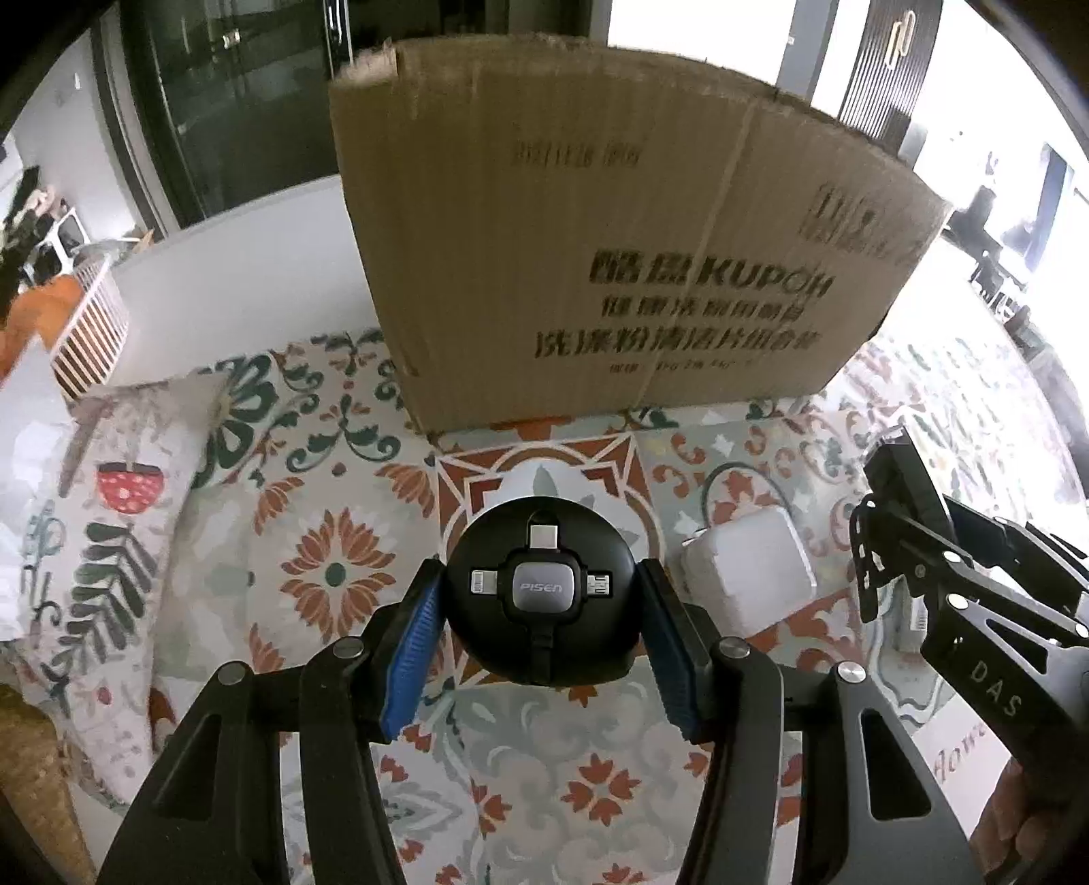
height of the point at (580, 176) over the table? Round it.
12 centimeters
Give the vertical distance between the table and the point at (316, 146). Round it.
3 centimeters
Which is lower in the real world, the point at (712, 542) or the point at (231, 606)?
The point at (231, 606)
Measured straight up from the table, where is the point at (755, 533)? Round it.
3 centimeters
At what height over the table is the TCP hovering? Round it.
3 centimeters
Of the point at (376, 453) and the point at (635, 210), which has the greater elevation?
The point at (635, 210)
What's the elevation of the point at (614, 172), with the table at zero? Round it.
12 centimeters
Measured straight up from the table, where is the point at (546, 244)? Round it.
10 centimeters
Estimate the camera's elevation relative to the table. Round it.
16 centimeters
